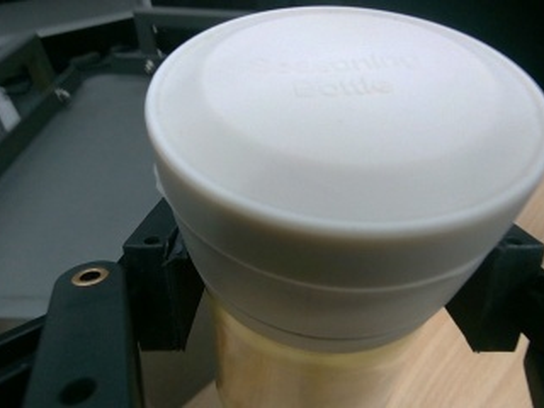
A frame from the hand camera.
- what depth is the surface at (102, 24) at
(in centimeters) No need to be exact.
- Close to 212cm.
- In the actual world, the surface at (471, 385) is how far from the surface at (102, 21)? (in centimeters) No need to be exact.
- ~243cm
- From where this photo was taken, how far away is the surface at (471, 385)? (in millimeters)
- 245mm or so.
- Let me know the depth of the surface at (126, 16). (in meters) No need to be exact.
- About 2.13m from the camera.
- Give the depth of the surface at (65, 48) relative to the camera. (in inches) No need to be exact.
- The surface at (65, 48) sits about 89in away.
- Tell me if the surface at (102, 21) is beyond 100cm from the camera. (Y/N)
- Y
